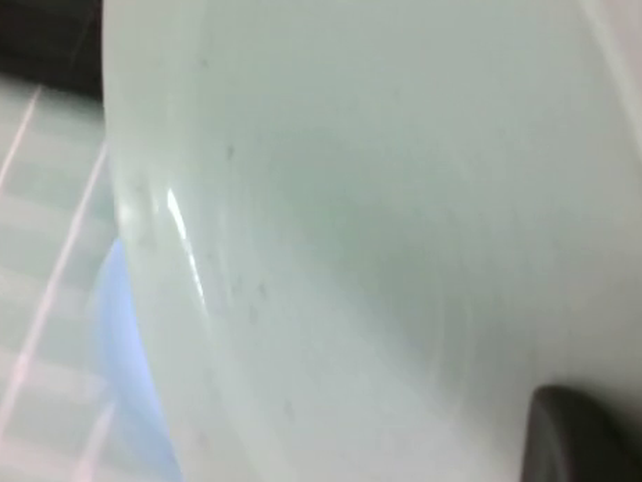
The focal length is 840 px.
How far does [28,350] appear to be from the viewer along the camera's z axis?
0.444m

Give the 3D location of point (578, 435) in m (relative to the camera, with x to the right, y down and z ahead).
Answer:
(0.029, 0.022, 0.099)

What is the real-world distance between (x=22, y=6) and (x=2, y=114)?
0.225ft

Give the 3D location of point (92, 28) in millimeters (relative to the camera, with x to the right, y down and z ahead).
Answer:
(-136, -127, 491)

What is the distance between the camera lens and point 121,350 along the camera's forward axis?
1.434 feet

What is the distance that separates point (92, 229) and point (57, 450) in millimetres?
119

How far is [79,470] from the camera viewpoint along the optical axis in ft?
1.398

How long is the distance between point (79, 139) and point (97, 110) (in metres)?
0.021

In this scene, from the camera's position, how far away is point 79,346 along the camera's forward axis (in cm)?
44.3

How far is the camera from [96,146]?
478 mm

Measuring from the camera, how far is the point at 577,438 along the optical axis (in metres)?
0.099

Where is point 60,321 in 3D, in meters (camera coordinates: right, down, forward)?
(-0.140, 0.043, 0.448)

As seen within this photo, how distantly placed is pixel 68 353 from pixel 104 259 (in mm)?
54

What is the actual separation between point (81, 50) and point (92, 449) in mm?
228

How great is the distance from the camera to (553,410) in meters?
0.107

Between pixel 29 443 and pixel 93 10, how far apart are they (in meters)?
0.251

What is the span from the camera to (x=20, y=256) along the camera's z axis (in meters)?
0.459

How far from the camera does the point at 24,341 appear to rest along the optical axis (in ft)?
1.461
